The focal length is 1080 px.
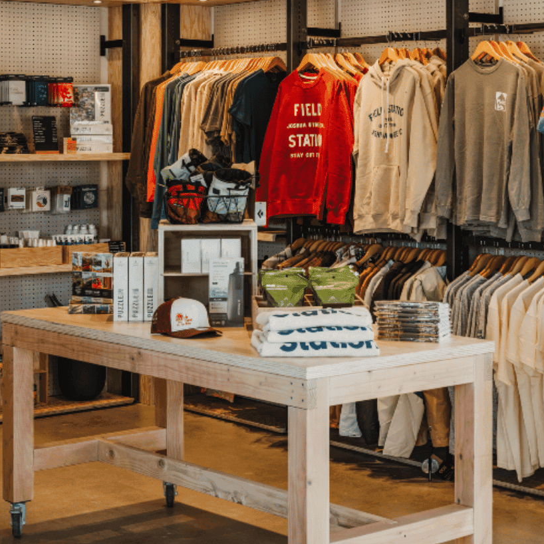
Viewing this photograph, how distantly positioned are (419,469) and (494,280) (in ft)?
3.67

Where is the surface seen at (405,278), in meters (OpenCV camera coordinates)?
(0.71, 0.04, 5.73)

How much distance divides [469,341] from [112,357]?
1.38 meters

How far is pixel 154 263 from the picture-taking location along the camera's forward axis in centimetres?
452

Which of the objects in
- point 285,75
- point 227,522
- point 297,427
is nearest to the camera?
point 297,427

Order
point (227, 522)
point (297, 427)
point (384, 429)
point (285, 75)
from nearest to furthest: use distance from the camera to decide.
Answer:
point (297, 427), point (227, 522), point (384, 429), point (285, 75)

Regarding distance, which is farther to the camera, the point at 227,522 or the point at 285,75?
the point at 285,75

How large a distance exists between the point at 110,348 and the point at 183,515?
45.0 inches

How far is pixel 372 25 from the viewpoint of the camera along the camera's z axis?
6.55 metres

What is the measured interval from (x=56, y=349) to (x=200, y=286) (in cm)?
65

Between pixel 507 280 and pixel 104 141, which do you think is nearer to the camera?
pixel 507 280

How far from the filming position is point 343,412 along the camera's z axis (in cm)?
596

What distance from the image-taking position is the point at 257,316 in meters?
4.05

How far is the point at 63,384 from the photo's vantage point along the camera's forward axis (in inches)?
289

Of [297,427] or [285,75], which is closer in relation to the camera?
[297,427]

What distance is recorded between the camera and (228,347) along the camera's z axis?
3.85m

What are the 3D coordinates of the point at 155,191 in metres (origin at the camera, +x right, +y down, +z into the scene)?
(-0.74, -0.51, 6.94)

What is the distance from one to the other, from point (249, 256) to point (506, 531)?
165 centimetres

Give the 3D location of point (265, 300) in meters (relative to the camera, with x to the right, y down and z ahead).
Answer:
(-0.03, 0.11, 4.34)

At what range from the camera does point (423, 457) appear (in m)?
5.83

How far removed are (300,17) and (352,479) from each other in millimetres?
2761

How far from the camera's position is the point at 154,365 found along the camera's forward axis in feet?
13.3

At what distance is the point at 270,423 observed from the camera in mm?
6667
